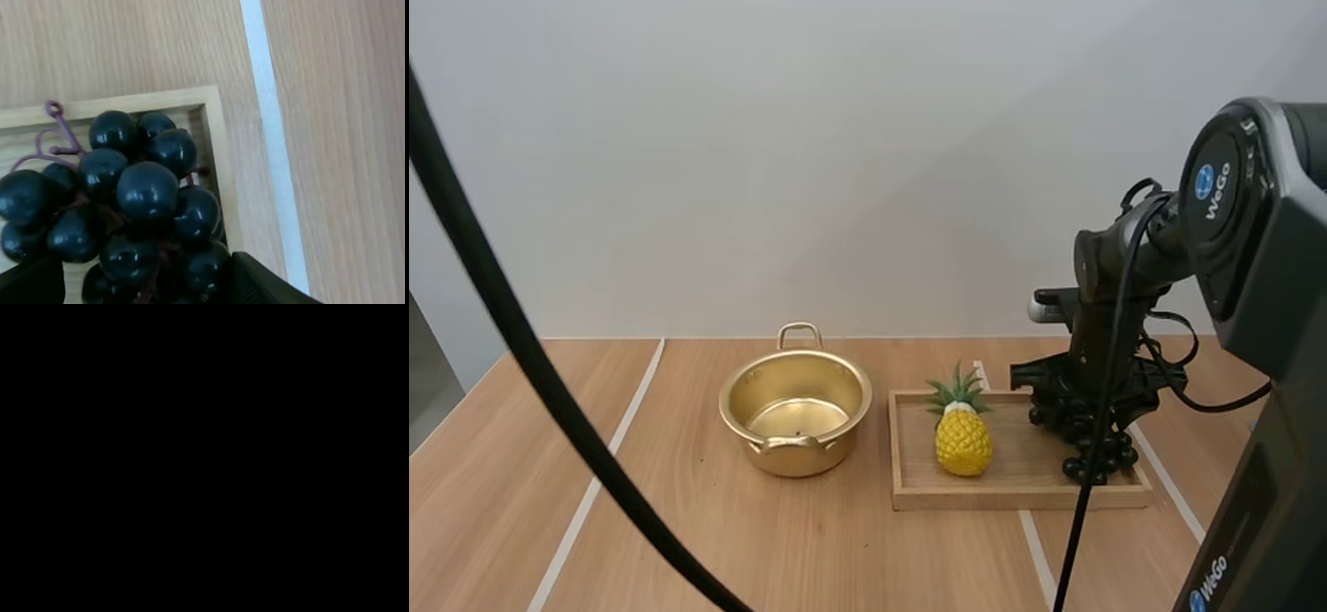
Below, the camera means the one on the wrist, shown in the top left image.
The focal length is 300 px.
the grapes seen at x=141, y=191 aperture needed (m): 0.02
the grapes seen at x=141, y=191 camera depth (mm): 92
